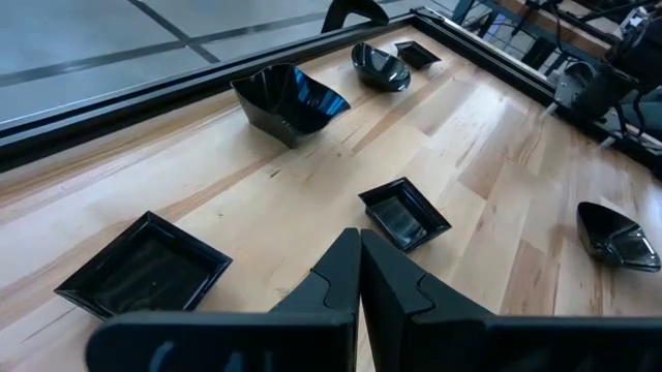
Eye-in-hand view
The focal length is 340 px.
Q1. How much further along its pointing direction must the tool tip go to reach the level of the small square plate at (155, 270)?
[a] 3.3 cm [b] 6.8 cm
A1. b

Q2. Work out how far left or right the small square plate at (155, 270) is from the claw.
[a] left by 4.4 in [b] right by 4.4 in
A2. a

